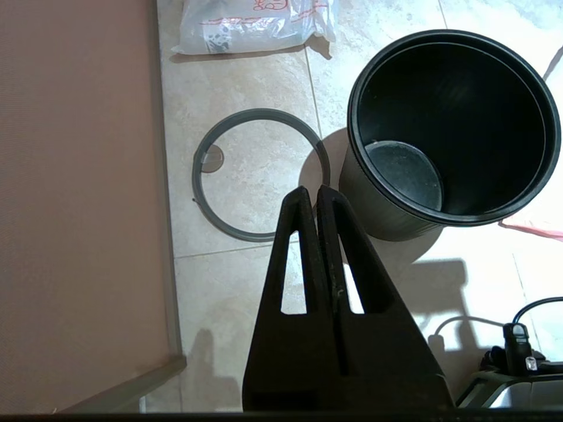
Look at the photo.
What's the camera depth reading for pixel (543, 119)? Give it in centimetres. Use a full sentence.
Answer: From where the picture was taken, pixel (543, 119) is about 46.4 cm away.
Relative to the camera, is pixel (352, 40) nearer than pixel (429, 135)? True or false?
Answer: false
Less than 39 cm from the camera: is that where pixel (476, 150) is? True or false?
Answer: false
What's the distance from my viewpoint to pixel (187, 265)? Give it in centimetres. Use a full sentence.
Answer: The z-distance from the camera to pixel (187, 265) is 67.5 cm.
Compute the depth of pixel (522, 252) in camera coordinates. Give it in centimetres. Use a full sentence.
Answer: The distance from the camera to pixel (522, 252) is 70.0 cm.
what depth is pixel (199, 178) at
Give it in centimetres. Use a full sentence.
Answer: The scene depth at pixel (199, 178) is 72.9 cm.
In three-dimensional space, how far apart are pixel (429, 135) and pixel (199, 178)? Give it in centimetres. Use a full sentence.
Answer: Pixel (199, 178) lies at a distance from pixel (429, 135) of about 43.7 cm.
